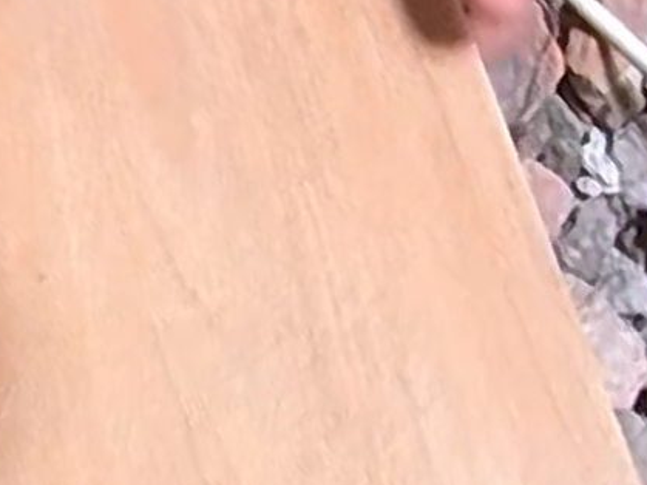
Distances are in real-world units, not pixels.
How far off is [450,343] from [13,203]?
0.452 feet

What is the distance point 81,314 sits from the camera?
0.335m

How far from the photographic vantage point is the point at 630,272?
42.8 cm

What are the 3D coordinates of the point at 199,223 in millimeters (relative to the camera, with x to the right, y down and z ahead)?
(-36, -6, 343)

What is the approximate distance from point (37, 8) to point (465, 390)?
185mm

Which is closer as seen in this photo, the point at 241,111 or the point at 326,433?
the point at 326,433

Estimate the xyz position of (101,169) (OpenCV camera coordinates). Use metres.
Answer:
(-0.067, -0.023, 0.352)

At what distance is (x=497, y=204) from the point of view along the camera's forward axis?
337mm

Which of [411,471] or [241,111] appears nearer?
[411,471]

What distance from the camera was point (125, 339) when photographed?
331 millimetres

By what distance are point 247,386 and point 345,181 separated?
0.225 ft

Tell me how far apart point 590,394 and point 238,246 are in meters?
0.110

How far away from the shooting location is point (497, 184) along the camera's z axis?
340 millimetres

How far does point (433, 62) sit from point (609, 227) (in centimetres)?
11.7

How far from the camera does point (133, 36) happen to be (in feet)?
1.210

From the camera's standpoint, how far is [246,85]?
1.181ft

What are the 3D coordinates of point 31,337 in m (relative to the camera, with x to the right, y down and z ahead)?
(-0.082, 0.026, 0.334)

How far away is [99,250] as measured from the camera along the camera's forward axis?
13.46 inches

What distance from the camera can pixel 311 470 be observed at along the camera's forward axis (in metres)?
0.313

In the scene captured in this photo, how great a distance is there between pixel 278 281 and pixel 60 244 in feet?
0.216
